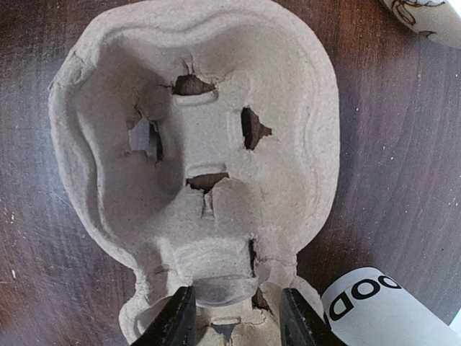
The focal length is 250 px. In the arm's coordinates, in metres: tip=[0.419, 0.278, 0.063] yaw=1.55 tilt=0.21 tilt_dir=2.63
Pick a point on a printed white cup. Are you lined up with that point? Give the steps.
Printed white cup: at (370, 310)
Where the gripper would land: (236, 293)
Offset right in the picture: about 0.078 m
Offset up in the picture: about -0.031 m
Picture right, in the arm's axes = (cos(yaw), sin(yaw)) = (cos(1.55), sin(1.55)) = (0.021, 1.000)
Picture up, in the arm's axes = (-sin(yaw), cos(yaw)) = (-1.000, 0.021)
Move = offset right * picture right + offset up * picture up = 0.078 * (0.021, 1.000) + (-0.031) * (-1.000, 0.021) = (0.033, 0.077) m
Goal = tip + move = (0.419, 0.278) + (0.033, 0.077) = (0.452, 0.355) m
Distance to move = sqrt(0.033^2 + 0.077^2) = 0.084 m
Lined up (within 0.02 m)? 0.084 >= 0.02, so no
